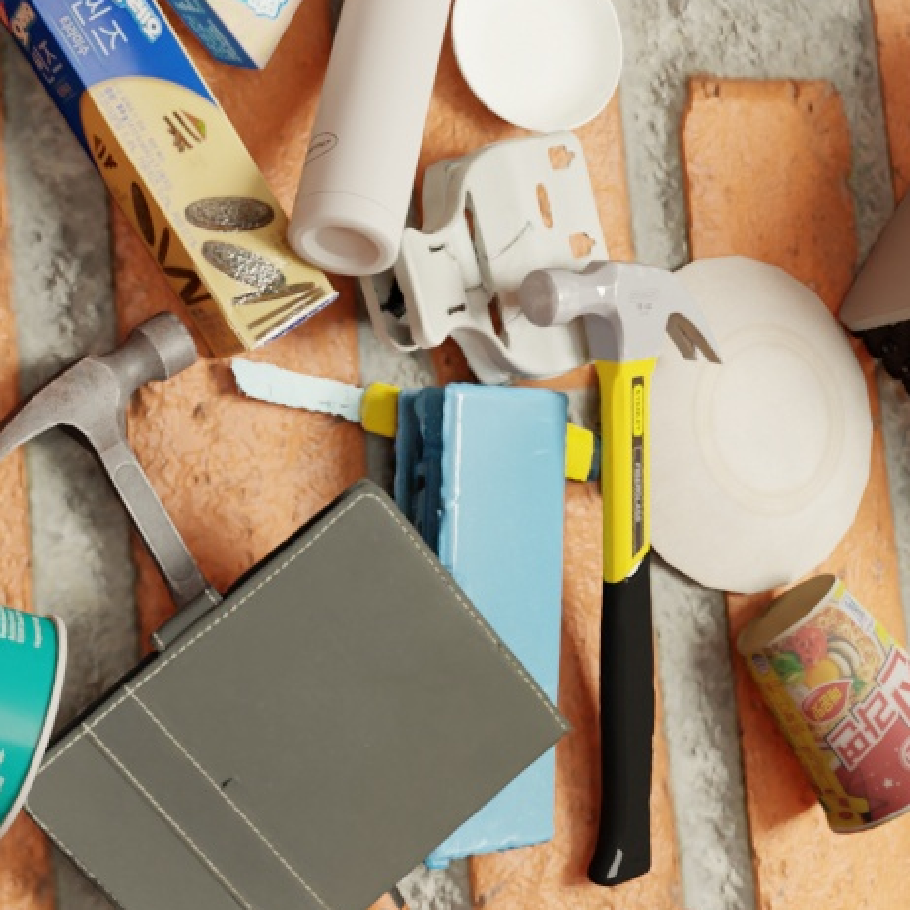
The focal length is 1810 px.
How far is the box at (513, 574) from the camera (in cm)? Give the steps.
Endpoints: (480, 384), (480, 855)
Physical size ~ 23.7 cm
Apparent size = 855 - 384 = 471 px
Depth = focal length * physical size / apparent size = 1810 * 23.7 / 471 = 91.1 cm
